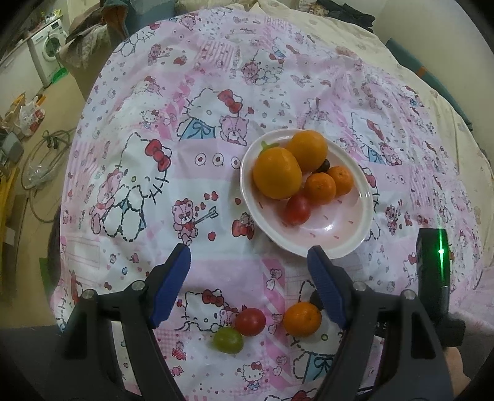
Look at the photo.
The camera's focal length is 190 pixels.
- Between the orange at (277, 173) and the red tomato at (251, 320), which is wider in real life?
- the orange
- Judging by the image, which way, down or up, should the red tomato at (251, 320) go to reach the orange at (277, 173)?
- up
